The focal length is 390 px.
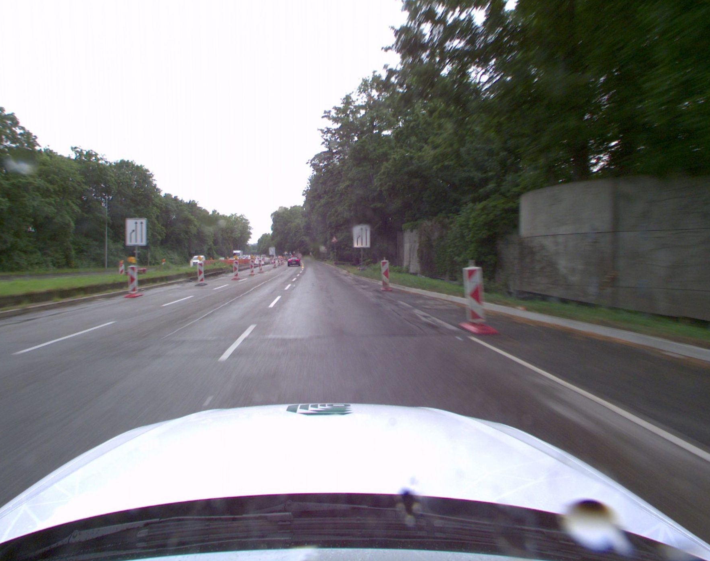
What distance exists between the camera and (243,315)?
1007 centimetres

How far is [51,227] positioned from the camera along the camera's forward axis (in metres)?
46.0

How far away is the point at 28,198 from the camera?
1193 inches

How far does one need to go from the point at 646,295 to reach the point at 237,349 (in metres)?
10.9

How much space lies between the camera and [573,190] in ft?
39.9

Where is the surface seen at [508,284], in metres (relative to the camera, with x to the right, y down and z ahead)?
(6.37, 0.11, 17.45)

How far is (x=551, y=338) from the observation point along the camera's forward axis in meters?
7.39

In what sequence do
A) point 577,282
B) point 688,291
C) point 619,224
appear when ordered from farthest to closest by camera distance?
point 577,282, point 619,224, point 688,291

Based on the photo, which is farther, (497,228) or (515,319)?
(497,228)

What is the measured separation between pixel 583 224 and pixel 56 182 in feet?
157

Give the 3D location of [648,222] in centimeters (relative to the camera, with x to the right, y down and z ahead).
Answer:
(771, -156, 1127)

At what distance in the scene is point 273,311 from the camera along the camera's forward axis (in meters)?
10.6

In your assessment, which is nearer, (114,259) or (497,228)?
(497,228)

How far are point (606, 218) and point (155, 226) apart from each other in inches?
2535

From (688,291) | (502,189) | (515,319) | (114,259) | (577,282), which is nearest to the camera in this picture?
(515,319)

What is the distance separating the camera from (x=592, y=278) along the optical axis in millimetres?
12018

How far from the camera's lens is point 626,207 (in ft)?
37.6

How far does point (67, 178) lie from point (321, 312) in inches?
1749

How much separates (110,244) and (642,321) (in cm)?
5575

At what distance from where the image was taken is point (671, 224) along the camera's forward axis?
36.1 feet

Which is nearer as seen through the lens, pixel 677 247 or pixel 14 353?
pixel 14 353

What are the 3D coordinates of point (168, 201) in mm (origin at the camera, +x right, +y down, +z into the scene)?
(-35822, -14905, 70220)

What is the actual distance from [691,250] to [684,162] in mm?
2201
